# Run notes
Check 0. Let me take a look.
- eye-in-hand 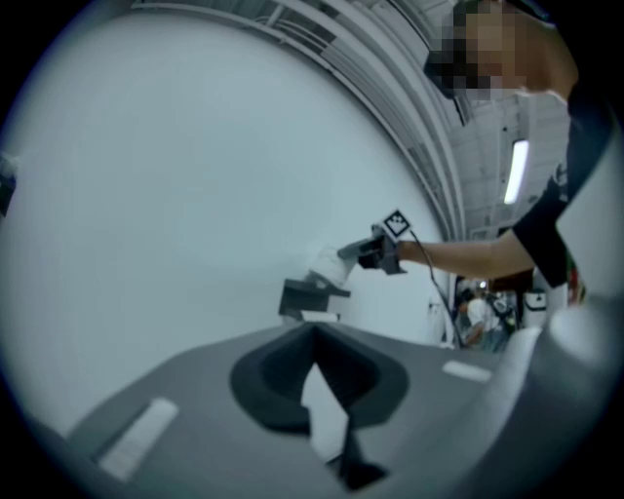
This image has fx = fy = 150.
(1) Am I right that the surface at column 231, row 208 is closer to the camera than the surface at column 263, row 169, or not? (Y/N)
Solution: Y
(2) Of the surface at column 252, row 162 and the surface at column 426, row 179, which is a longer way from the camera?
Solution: the surface at column 426, row 179
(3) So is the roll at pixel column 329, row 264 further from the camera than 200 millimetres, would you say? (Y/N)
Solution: Y
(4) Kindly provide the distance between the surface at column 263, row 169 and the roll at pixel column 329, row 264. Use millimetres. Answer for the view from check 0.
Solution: 326 millimetres
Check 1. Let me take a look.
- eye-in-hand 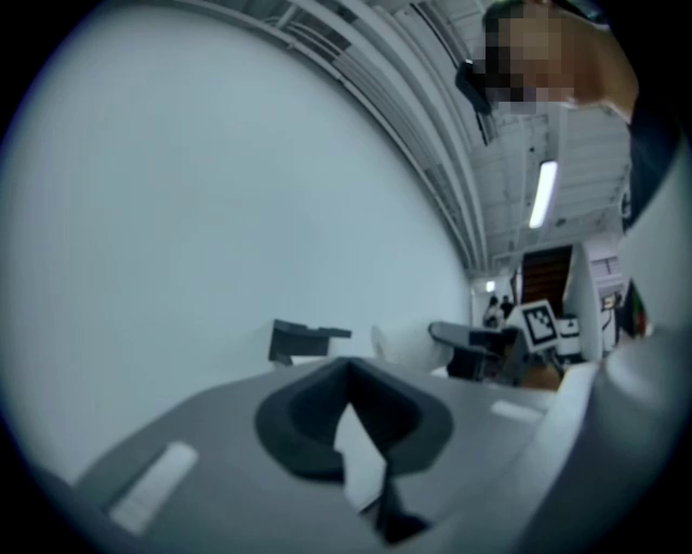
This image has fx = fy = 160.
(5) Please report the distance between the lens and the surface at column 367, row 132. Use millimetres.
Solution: 862 millimetres
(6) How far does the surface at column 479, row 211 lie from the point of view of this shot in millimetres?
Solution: 1570 millimetres
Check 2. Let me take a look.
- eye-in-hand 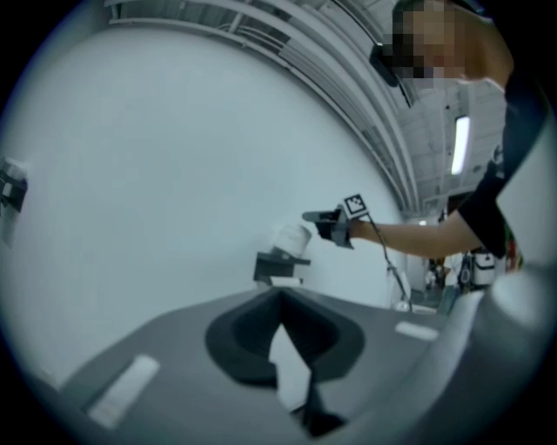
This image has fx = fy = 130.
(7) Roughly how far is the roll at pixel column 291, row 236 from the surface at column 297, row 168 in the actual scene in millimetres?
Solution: 373 millimetres
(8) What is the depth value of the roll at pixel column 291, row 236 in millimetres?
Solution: 414 millimetres
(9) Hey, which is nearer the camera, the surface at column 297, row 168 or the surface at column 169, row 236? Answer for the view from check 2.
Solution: the surface at column 169, row 236
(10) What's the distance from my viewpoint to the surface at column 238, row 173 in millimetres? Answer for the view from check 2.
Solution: 434 millimetres
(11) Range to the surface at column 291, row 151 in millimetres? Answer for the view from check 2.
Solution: 608 millimetres
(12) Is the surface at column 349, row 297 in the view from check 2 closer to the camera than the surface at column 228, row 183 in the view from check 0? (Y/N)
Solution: N
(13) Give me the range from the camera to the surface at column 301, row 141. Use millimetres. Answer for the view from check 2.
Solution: 673 millimetres
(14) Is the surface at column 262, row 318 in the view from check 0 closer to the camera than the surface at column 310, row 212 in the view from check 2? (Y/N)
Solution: Y
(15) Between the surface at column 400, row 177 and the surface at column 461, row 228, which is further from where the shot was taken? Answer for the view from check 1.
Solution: the surface at column 461, row 228
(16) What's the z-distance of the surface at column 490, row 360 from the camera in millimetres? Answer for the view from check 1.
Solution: 174 millimetres
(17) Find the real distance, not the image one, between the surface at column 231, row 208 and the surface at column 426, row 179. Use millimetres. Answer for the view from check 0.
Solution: 2203 millimetres
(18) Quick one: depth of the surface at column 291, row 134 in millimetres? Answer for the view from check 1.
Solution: 449 millimetres
